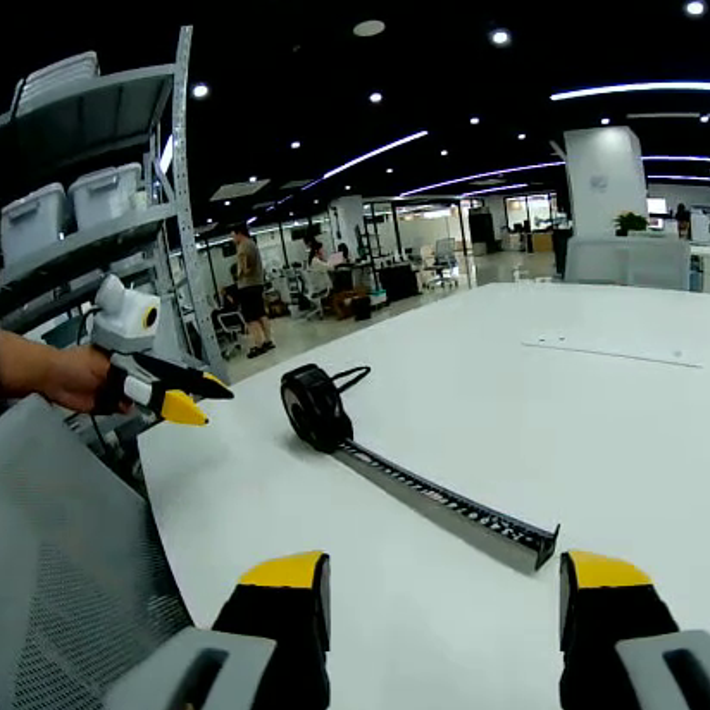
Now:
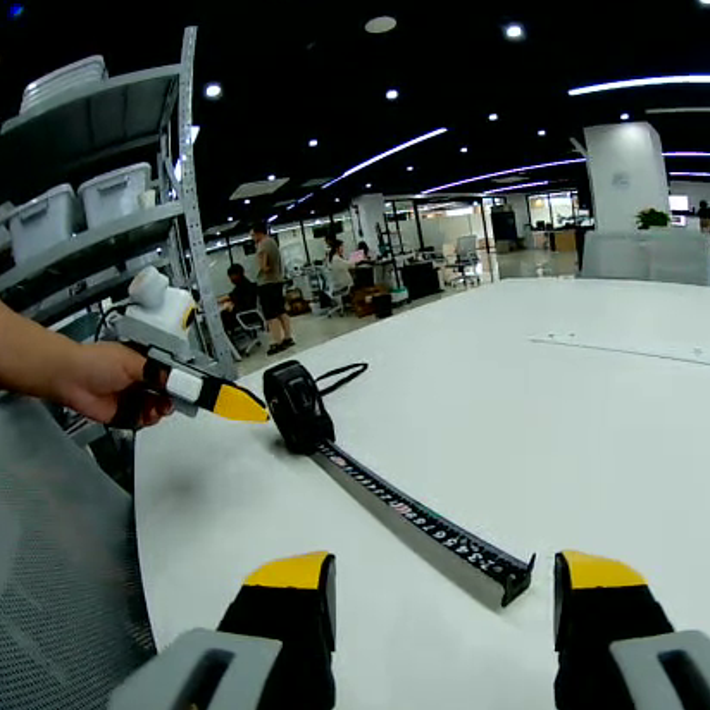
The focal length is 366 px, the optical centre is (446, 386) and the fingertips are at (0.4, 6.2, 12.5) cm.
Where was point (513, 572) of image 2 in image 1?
[541, 541]
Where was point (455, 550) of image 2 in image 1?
[489, 527]
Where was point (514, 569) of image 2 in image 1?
[542, 538]
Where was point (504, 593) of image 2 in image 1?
[537, 558]
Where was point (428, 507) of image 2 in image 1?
[456, 493]
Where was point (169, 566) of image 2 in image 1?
[204, 561]
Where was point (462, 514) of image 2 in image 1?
[488, 499]
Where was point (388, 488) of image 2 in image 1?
[416, 479]
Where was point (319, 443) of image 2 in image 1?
[340, 442]
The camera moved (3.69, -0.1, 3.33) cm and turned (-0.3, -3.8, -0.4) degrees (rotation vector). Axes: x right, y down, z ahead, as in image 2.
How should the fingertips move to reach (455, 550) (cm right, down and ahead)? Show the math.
Same point in image 1: (489, 527)
Lens distortion: small
With the camera's turn undone = (489, 527) rotated by (0.3, 3.8, 0.4) degrees = (513, 527)
Shift in x = 513 - 455 = 58 px
Pixels from centre = 513 - 446 = 67 px
Depth = (focal length * move right - pixels from centre * move ahead) / shift = (366 * 3.69 - 67 * 3.33) / 58 = (1350.54 - 223.11) / 58 = 1127.43 / 58 = 19.4 cm
Right of the camera ~ 0.5 cm
Down from the camera ~ 9.4 cm
Offset = (right, down, depth) - fingertips = (0.5, 9.4, 19.4) - (0.4, 6.2, 12.5) = (0.1, 3.2, 6.9) cm
Would closing now pinch that exact spot? no
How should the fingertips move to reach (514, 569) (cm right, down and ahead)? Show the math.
Same point in image 1: (542, 538)
Lens distortion: large, but it mostly cancels out here
With the camera's turn undone = (542, 538) rotated by (0.3, 3.8, 0.4) degrees = (567, 540)
Shift in x = 567 - 514 = 53 px
Pixels from centre = 567 - 446 = 121 px
Depth = (focal length * move right - pixels from centre * move ahead) / shift = (366 * 3.69 - 121 * 3.33) / 53 = (1350.54 - 402.93) / 53 = 947.61 / 53 = 17.9 cm
Right of the camera ~ 3.7 cm
Down from the camera ~ 10.0 cm
Offset = (right, down, depth) - fingertips = (3.7, 10.0, 17.9) - (0.4, 6.2, 12.5) = (3.3, 3.8, 5.4) cm
Would closing now pinch that exact spot? no
